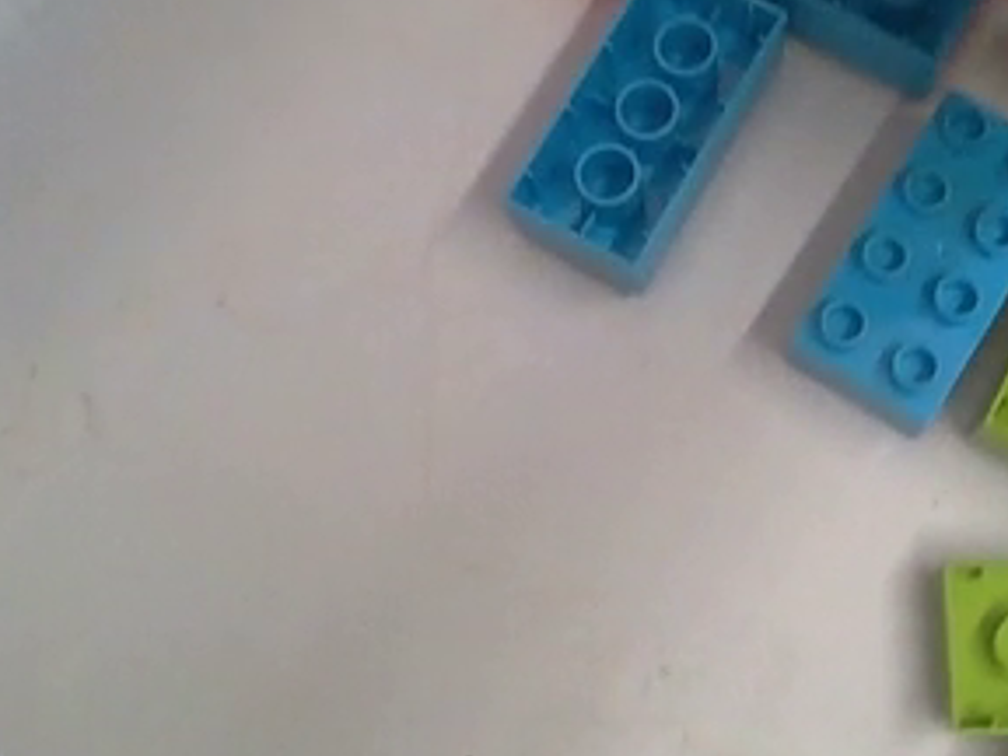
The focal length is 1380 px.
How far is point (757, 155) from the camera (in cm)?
29.9
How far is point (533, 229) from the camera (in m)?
0.280
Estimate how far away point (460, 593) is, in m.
0.276
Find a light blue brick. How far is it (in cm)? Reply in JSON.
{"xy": [610, 183], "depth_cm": 28.1}
